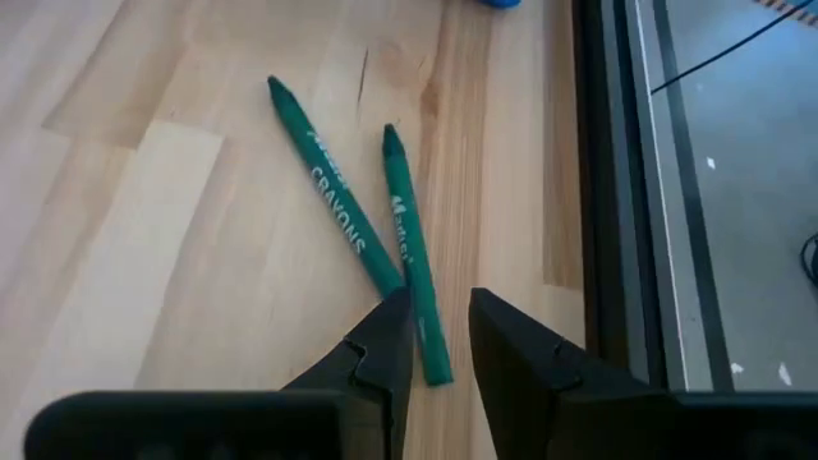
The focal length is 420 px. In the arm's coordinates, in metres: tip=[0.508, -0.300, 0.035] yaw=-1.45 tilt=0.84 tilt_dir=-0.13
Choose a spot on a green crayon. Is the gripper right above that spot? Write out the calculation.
Green crayon: pixel (399, 179)
Going straight down, the gripper lands at: (424, 318)
Gap right in the image ≈ -0.008 m
Gap up in the image ≈ 0.046 m
Image right, in the arm's axes = (cos(yaw), sin(yaw)) = (cos(-1.45), sin(-1.45)) = (0.121, -0.993)
Image up, in the arm's axes = (-sin(yaw), cos(yaw)) = (0.993, 0.121)
Move = gap right * image right + gap up * image up = -0.008 * (0.121, -0.993) + 0.046 * (0.993, 0.121) = (0.045, 0.014) m
New position = tip + move = (0.508, -0.300) + (0.045, 0.014) = (0.553, -0.286) m
Distance to move = sqrt(0.045^2 + 0.014^2) = 0.047 m
Lined up (within 0.02 m)? 0.047 >= 0.02, so no
